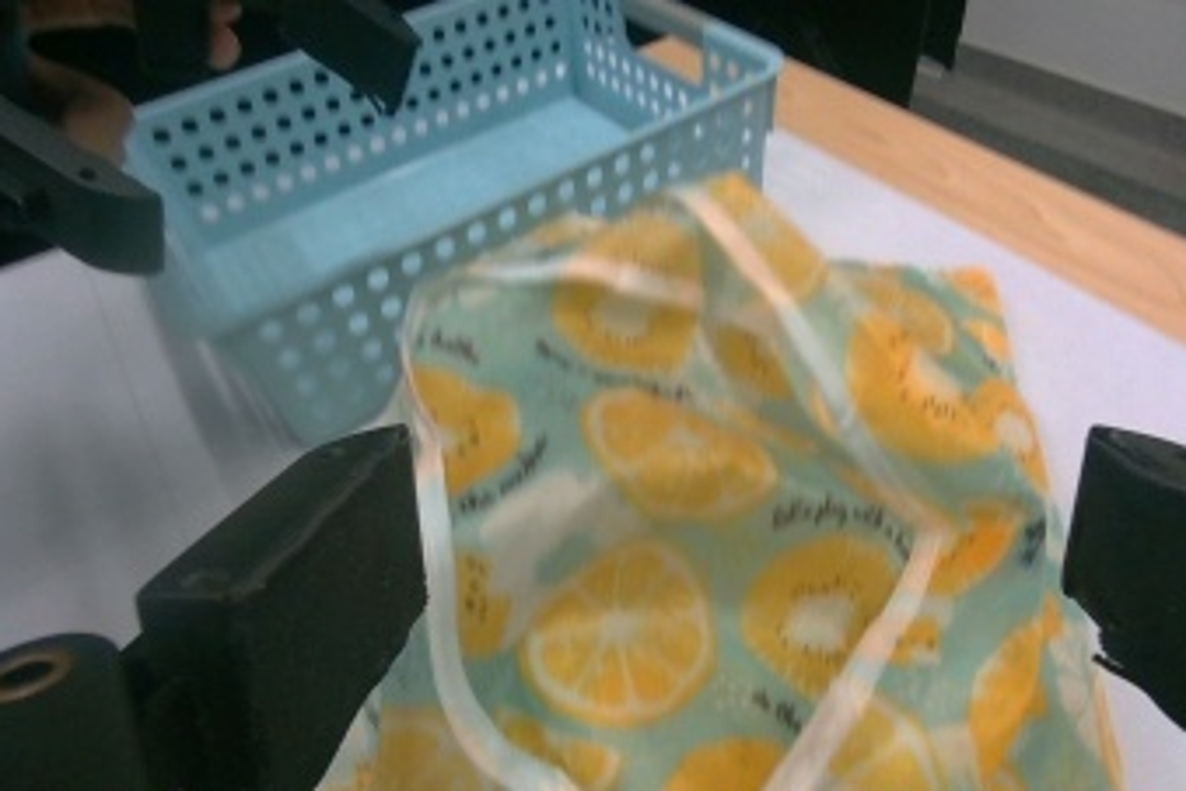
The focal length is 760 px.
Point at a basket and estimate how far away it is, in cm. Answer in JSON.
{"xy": [334, 201], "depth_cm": 46.7}
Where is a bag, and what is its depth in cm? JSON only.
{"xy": [704, 362], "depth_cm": 22.3}
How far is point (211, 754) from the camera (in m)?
0.061
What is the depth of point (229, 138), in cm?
42.6
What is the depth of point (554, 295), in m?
0.217
